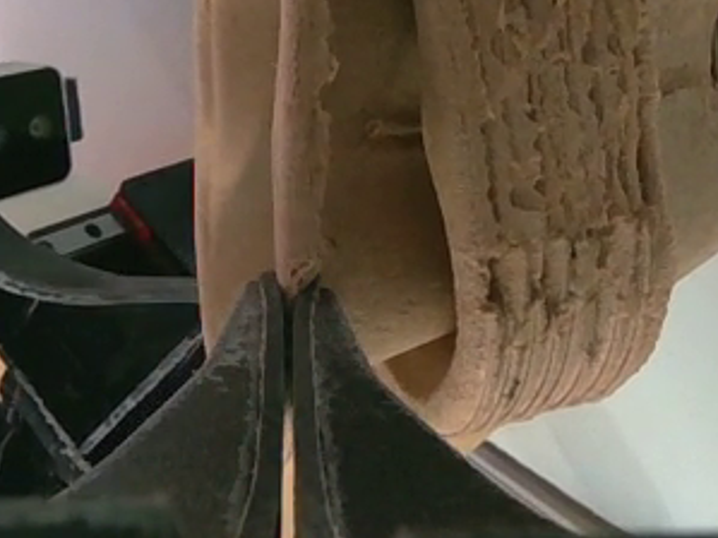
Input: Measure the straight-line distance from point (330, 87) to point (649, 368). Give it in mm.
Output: roughly 333 mm
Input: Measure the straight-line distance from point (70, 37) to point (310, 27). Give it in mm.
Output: roughly 609 mm
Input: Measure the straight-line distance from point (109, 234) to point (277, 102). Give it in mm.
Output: roughly 214 mm
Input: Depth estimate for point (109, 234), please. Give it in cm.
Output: I'd estimate 33.6 cm.
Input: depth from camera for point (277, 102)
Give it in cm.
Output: The depth is 13.6 cm.
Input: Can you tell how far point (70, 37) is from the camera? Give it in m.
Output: Approximately 0.695 m.
